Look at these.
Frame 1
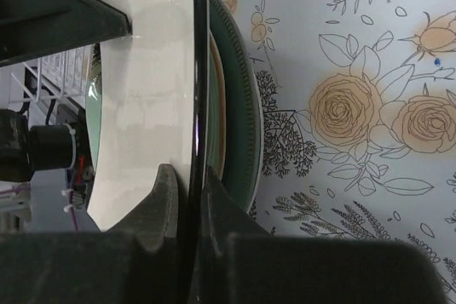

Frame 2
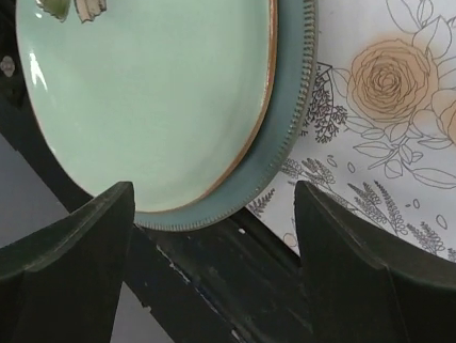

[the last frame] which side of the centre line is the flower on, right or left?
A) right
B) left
A) right
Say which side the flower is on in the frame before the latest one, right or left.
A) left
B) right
B) right
